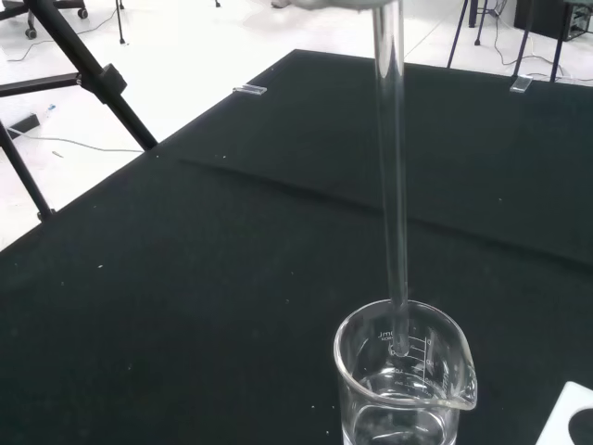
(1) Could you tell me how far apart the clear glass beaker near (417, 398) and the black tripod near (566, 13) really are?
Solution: 93.5 inches
